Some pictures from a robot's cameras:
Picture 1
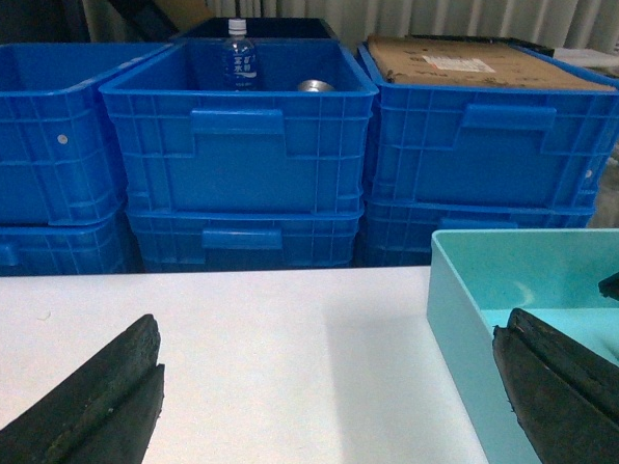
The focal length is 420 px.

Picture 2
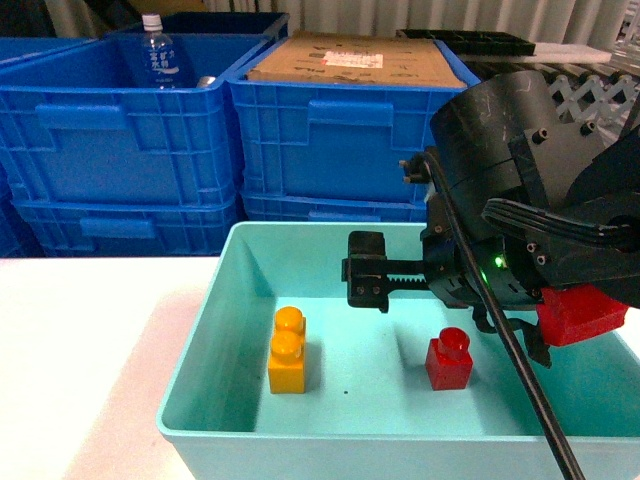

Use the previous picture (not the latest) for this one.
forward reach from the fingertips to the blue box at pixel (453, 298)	0.203 meters.
